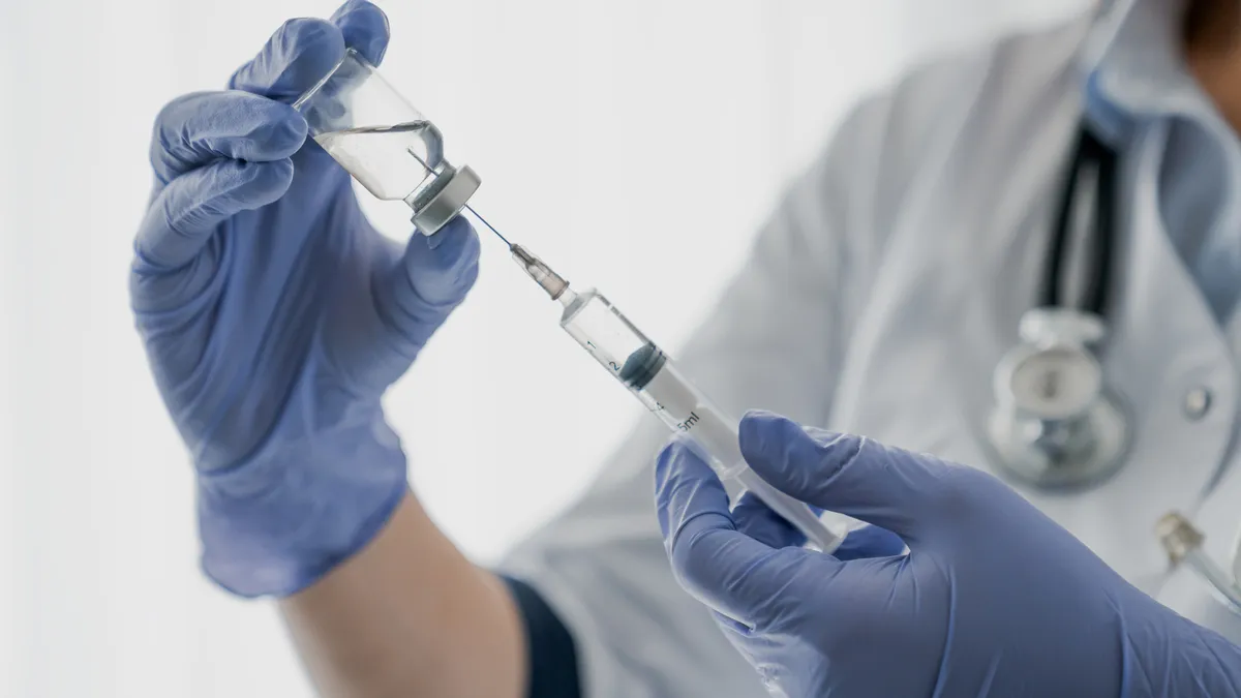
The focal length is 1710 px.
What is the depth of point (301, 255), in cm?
49.5
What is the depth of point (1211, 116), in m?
0.554
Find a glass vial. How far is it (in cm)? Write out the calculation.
Location: (385, 143)
Edge pixels: (321, 81), (459, 210)
Apparent span = sqrt((459 - 321)**2 + (210 - 81)**2) = 189 px
True span ~ 5.0 cm
Distance from the camera = focal length * true span / apparent span = 1710 * 5.0 / 189 = 45.2 cm
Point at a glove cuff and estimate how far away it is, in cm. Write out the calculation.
Location: (299, 508)
Edge pixels: (203, 563), (401, 451)
Apparent span = sqrt((401 - 203)**2 + (563 - 451)**2) = 227 px
True span ~ 6.8 cm
Distance from the camera = focal length * true span / apparent span = 1710 * 6.8 / 227 = 51.2 cm
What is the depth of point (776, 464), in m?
0.430
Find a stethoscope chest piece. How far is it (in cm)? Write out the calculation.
Location: (1056, 403)
Edge pixels: (1050, 307), (1061, 488)
Apparent span = sqrt((1061 - 1050)**2 + (488 - 307)**2) = 181 px
True span ~ 5.7 cm
Distance from the camera = focal length * true span / apparent span = 1710 * 5.7 / 181 = 53.9 cm
